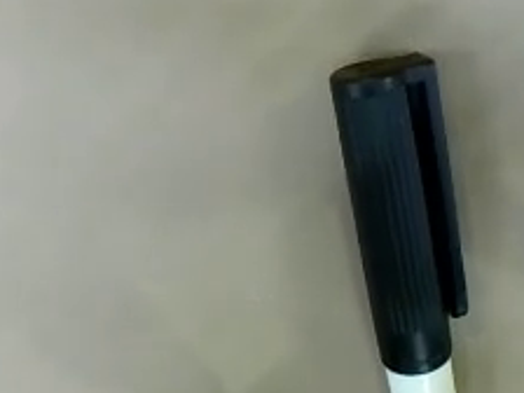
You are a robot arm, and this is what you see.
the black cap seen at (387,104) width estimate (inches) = 0.6
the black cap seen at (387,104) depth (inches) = 4.8
